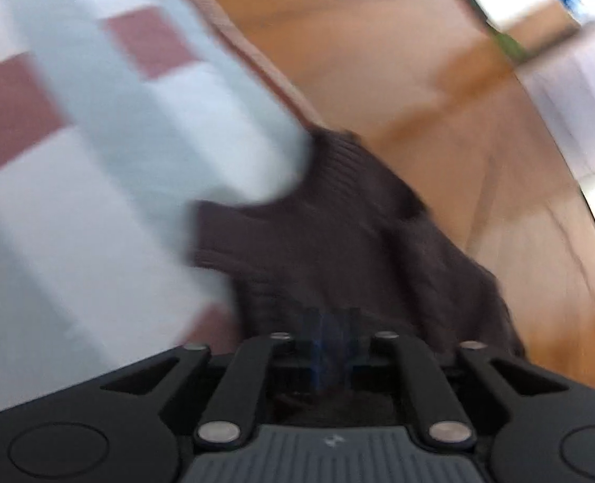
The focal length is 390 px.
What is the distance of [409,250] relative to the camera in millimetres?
303

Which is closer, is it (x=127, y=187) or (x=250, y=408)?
(x=250, y=408)

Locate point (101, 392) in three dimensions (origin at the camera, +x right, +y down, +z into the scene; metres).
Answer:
(-0.042, 0.031, 0.071)

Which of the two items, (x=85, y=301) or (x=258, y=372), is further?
(x=85, y=301)

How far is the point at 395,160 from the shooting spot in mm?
370

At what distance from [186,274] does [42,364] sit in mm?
100

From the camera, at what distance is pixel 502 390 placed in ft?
0.225

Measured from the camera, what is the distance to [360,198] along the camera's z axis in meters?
0.306

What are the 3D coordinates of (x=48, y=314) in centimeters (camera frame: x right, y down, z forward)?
(-13.0, 3.8, 17.2)

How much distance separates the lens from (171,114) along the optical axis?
25.0 cm

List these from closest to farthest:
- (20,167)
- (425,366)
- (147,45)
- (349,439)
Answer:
1. (349,439)
2. (425,366)
3. (20,167)
4. (147,45)

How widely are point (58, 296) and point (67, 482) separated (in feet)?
0.520

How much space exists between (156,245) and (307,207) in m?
0.109

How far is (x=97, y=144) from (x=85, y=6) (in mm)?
131

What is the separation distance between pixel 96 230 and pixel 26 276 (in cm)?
4.9

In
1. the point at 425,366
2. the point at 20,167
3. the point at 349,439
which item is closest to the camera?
the point at 349,439

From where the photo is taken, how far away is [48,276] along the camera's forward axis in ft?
0.584

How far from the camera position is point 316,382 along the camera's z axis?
0.099m

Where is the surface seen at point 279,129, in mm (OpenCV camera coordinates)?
(-15, -87, 299)

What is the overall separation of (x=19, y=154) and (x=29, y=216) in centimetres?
4.0

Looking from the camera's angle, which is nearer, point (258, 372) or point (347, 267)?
point (258, 372)

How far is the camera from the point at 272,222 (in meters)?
0.259

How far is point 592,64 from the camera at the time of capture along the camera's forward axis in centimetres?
90.5
